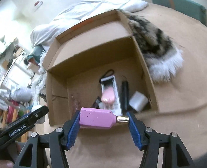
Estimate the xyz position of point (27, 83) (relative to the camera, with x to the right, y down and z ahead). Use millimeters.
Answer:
(-2235, -55, 1973)

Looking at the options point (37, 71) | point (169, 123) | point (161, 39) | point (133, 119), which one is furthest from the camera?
point (37, 71)

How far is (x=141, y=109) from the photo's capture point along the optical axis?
0.21 metres

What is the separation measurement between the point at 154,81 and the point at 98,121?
0.22 meters

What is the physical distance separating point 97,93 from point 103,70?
0.260 ft

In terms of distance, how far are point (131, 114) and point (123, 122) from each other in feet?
0.05

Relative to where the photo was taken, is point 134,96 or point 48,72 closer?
point 134,96

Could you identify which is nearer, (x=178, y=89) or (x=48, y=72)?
(x=178, y=89)

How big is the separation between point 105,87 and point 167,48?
24.7 centimetres

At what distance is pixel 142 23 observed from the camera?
0.24 m

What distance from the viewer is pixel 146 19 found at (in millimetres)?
530

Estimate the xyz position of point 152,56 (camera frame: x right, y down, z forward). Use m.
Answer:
(0.167, -0.098, 0.266)

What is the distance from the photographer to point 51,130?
0.31m

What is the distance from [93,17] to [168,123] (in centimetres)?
43.3

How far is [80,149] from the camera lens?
224 mm

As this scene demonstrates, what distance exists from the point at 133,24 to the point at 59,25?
47.6 centimetres

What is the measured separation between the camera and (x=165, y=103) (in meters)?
0.21

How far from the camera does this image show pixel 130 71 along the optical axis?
0.890 ft

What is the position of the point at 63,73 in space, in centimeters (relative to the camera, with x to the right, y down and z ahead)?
(-14.3, -4.0, 29.9)

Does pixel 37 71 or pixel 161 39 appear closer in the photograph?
pixel 161 39

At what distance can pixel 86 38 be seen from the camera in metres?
0.26

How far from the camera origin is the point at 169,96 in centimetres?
21.0

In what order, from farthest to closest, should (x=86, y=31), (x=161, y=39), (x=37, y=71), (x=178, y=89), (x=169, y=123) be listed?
(x=37, y=71) → (x=86, y=31) → (x=161, y=39) → (x=178, y=89) → (x=169, y=123)
